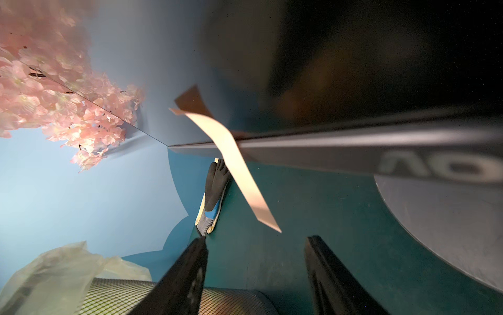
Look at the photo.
The work glove at column 213, row 196 lies to the gripper's left.
The forward offset of the work glove at column 213, row 196 from the gripper's fingertips along the approach axis is 0.337 meters.
